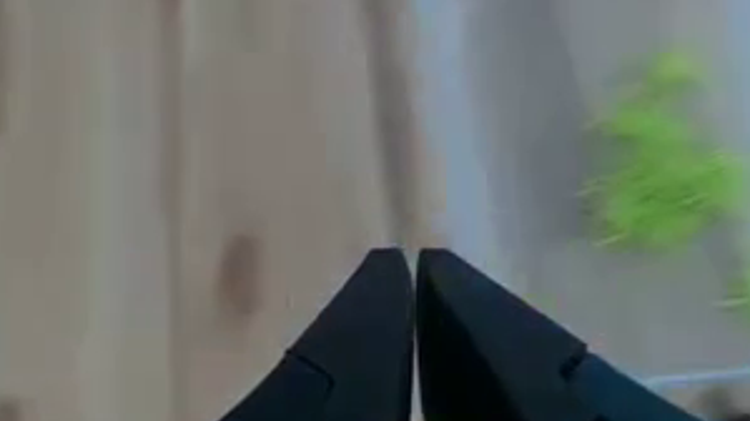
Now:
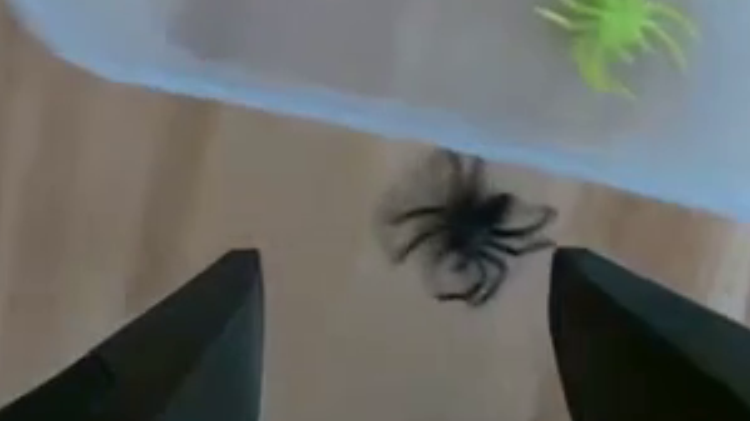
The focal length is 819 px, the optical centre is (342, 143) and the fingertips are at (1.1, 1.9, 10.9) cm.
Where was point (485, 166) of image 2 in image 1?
[727, 394]
